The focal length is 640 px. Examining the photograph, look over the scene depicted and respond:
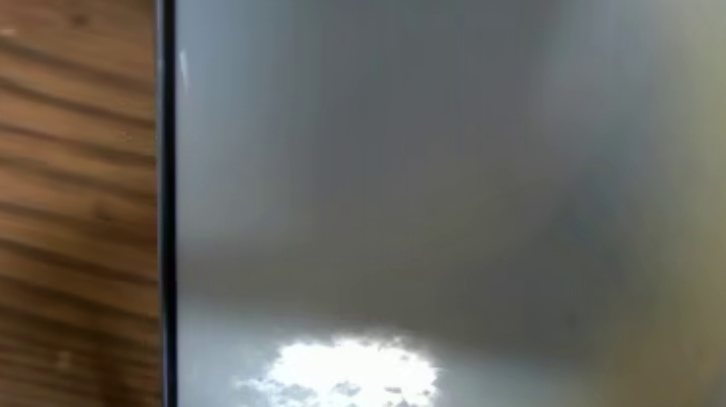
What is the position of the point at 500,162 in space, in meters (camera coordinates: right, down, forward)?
(0.016, -0.005, 0.075)

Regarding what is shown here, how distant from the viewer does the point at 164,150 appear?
7.9 cm

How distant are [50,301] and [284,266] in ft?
0.107

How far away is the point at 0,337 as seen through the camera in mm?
92

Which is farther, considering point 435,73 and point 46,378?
point 46,378

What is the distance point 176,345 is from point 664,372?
0.067 meters

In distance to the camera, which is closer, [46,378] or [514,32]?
[514,32]

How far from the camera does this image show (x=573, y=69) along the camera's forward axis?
2.77 inches

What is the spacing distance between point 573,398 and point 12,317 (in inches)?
3.06

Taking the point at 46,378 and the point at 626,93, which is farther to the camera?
the point at 46,378

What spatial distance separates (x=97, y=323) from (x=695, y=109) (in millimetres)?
81

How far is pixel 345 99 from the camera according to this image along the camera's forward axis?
75 millimetres

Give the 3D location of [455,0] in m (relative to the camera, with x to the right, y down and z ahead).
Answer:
(0.010, -0.022, 0.070)

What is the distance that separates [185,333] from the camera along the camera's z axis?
0.088 meters

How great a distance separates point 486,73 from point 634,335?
0.130ft

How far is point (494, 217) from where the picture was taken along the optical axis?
7.7 cm

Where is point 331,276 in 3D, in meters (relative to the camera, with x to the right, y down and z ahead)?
(-0.004, 0.009, 0.083)

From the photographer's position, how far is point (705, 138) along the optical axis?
7.1cm

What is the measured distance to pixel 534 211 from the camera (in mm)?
76

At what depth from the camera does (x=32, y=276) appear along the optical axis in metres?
0.088
